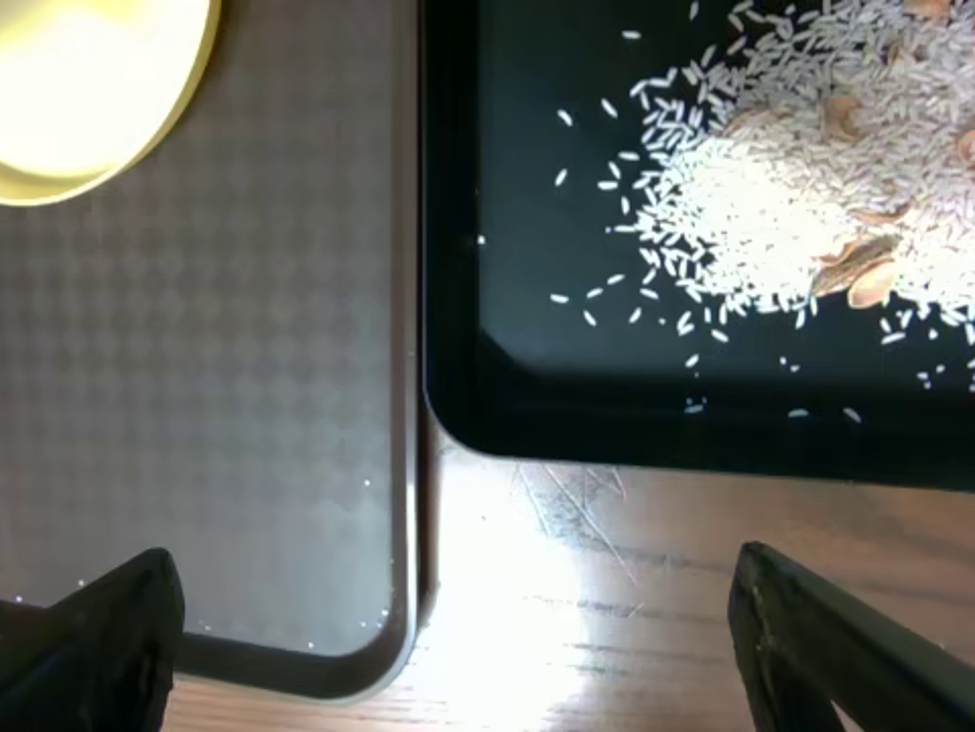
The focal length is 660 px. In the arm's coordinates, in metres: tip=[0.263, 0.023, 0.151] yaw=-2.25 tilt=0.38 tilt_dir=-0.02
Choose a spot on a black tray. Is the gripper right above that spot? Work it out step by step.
Black tray: pixel (555, 389)
Going straight down, the gripper lands at: (547, 403)
Offset right in the image: about 0.003 m
Offset up in the image: about 0.005 m
Image right, in the arm's axes = (cos(yaw), sin(yaw)) = (cos(-2.25), sin(-2.25)) = (-0.628, -0.778)
Image up, in the arm's axes = (-sin(yaw), cos(yaw)) = (0.778, -0.628)
Move = offset right * image right + offset up * image up = 0.003 * (-0.628, -0.778) + 0.005 * (0.778, -0.628) = (0.002, -0.005) m
Goal = tip + move = (0.263, 0.023) + (0.002, -0.005) = (0.265, 0.018) m
Length of the move = sqrt(0.002^2 + (-0.005)^2) = 0.005 m
Lined up (within 0.02 m)? 0.005 < 0.02, so yes
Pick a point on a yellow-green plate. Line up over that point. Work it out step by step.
Yellow-green plate: pixel (27, 90)
Going straight down, the gripper lands at: (547, 403)
Offset right in the image: about -0.227 m
Offset up in the image: about 0.127 m
Image right, in the arm's axes = (cos(yaw), sin(yaw)) = (cos(-2.25), sin(-2.25)) = (-0.628, -0.778)
Image up, in the arm's axes = (-sin(yaw), cos(yaw)) = (0.778, -0.628)
Move = offset right * image right + offset up * image up = -0.227 * (-0.628, -0.778) + 0.127 * (0.778, -0.628) = (0.241, 0.097) m
Goal = tip + move = (0.263, 0.023) + (0.241, 0.097) = (0.504, 0.120) m
Length of the move = sqrt(0.241^2 + 0.097^2) = 0.260 m
Lined up to begin with (within 0.02 m)? 0.260 >= 0.02, so no
